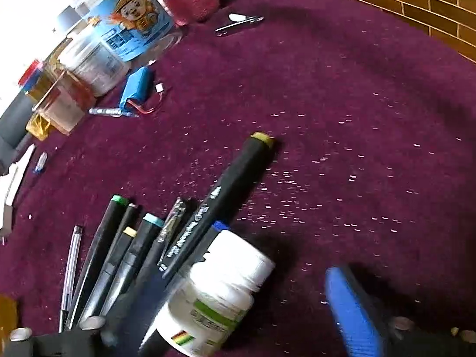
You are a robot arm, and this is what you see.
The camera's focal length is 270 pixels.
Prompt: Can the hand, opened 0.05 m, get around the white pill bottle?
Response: Yes

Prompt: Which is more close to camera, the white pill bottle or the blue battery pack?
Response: white pill bottle

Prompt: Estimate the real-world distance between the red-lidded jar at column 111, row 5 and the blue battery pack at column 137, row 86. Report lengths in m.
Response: 0.13

